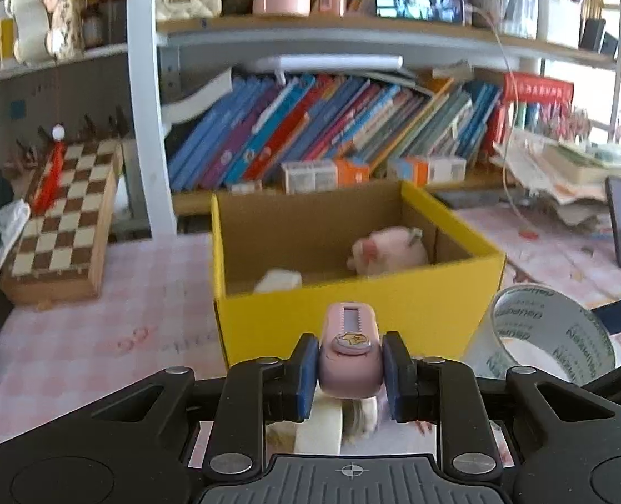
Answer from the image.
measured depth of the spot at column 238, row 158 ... 69 centimeters.
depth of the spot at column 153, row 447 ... 6 centimeters.
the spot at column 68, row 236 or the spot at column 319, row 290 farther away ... The spot at column 68, row 236.
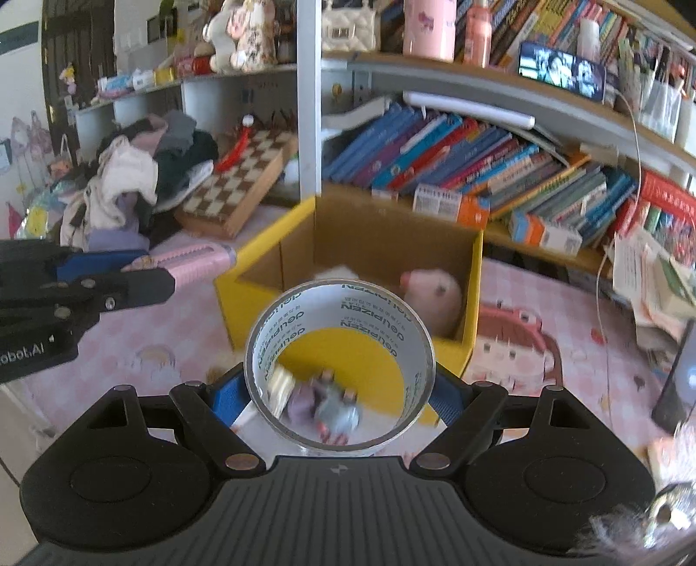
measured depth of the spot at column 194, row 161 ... 65 centimeters.
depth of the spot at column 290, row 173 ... 70 centimeters.
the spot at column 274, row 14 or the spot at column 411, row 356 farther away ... The spot at column 274, row 14.
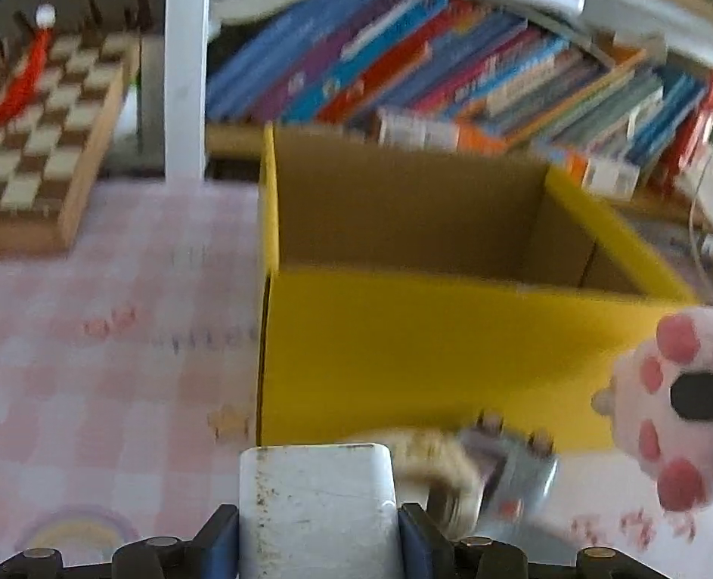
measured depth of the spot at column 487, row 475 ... 27 centimeters.
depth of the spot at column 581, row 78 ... 64 centimeters.
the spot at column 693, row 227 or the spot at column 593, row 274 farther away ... The spot at column 693, row 227.
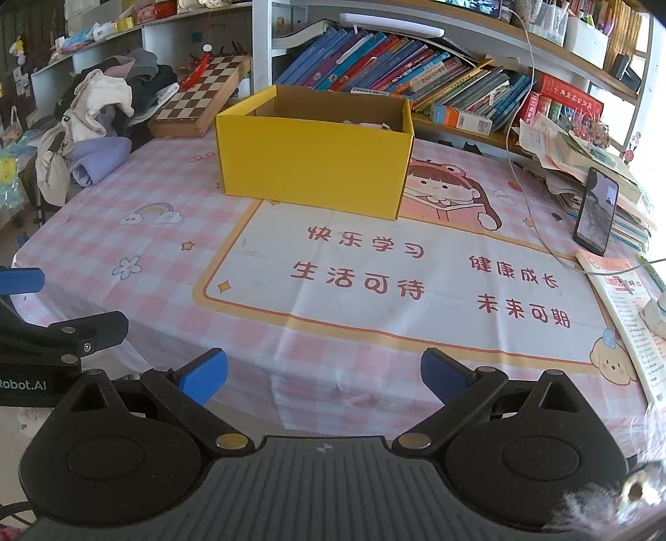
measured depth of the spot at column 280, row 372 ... 24 centimeters.
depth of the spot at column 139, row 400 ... 7 centimeters.
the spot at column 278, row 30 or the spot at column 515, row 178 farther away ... The spot at column 278, row 30.
